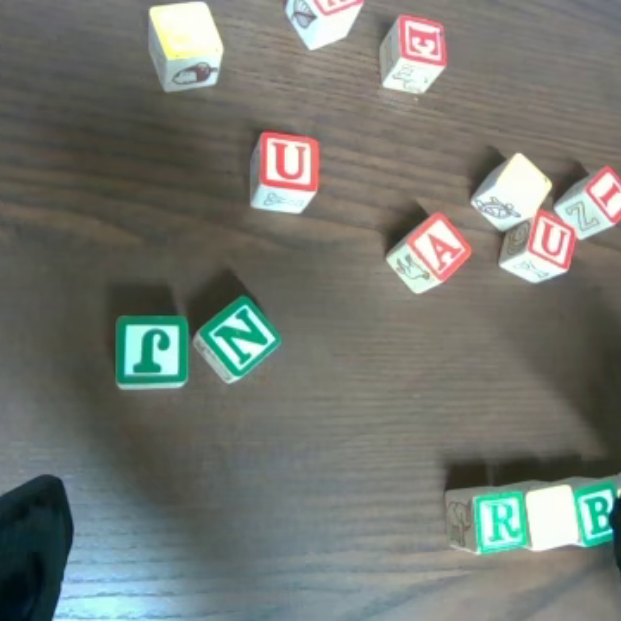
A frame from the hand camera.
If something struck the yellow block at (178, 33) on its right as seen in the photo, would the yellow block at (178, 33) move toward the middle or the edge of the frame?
the edge
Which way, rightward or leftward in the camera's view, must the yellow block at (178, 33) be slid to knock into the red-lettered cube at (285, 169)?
rightward
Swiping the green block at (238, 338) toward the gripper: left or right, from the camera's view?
right
